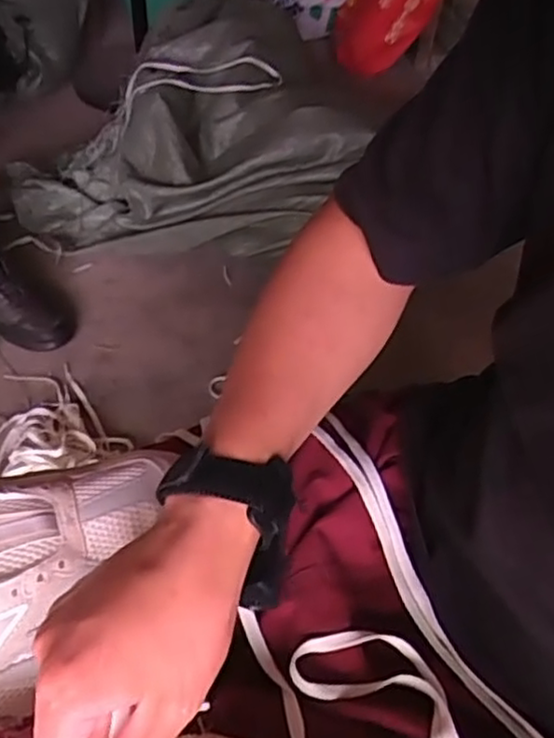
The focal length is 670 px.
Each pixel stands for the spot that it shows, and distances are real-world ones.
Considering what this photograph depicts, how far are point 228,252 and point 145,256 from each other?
0.193m

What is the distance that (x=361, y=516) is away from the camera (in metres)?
0.452

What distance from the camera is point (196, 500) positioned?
12.58 inches

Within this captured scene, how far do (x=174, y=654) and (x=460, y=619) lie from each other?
0.657 ft

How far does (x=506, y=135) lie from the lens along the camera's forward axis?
30.9 cm

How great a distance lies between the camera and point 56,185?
1432mm

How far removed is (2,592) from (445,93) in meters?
0.345

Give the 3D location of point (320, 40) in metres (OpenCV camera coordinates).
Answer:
(0.116, -0.880, 1.799)

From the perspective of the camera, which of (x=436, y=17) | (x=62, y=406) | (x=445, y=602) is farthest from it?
(x=436, y=17)

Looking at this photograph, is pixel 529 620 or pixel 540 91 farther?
pixel 529 620

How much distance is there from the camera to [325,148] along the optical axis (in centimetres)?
109.6

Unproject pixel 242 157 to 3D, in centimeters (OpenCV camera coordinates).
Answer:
(-5.9, -36.5, 116.1)

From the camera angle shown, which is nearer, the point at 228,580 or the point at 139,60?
the point at 228,580

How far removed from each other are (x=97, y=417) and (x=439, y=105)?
870 millimetres

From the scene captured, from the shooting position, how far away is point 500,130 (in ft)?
1.019

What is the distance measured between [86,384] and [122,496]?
772mm

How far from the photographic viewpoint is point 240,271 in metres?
1.305

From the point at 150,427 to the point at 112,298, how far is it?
1.075 ft

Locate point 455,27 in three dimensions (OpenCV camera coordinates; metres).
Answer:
(0.440, -0.842, 1.651)

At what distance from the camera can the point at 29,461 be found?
37.67 inches

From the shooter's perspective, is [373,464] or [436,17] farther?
[436,17]

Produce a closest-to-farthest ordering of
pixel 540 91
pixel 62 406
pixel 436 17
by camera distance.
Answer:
pixel 540 91, pixel 62 406, pixel 436 17

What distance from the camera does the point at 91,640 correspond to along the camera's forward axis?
28.5 cm
